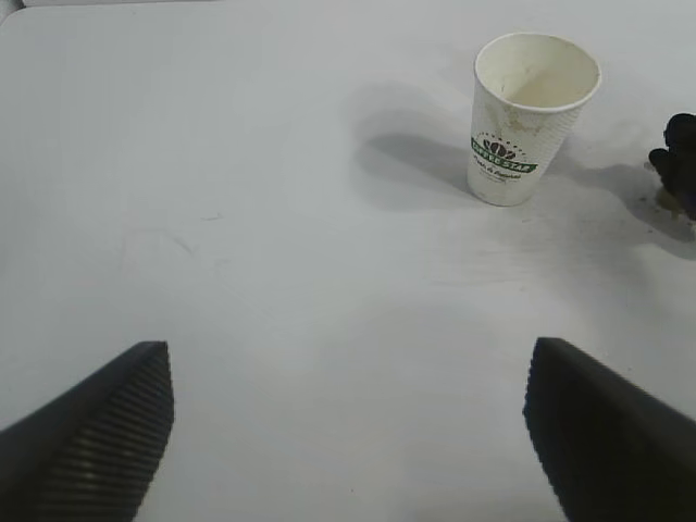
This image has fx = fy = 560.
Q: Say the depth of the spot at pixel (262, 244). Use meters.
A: 0.45 m
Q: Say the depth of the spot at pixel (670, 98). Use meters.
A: 0.54 m
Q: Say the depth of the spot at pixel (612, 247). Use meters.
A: 0.44 m
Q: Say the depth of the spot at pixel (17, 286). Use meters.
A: 0.42 m
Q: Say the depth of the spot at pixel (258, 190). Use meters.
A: 0.48 m
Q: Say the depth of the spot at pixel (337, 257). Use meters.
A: 0.44 m
